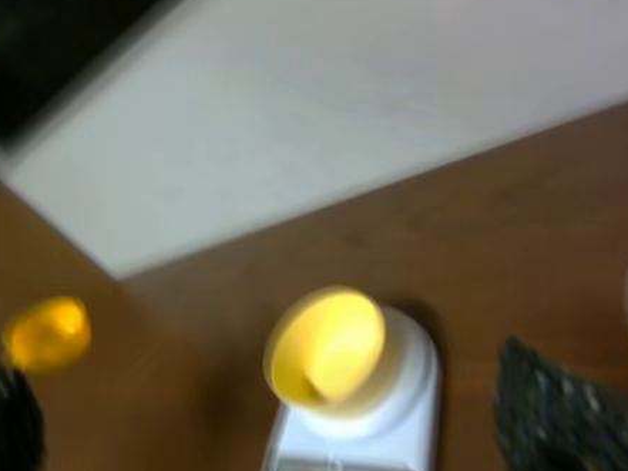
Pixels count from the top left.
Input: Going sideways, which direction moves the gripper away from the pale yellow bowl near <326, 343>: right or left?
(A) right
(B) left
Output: B
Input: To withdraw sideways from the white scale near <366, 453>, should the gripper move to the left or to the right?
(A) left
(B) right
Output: A
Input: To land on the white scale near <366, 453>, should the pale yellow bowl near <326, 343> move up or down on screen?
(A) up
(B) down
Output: B
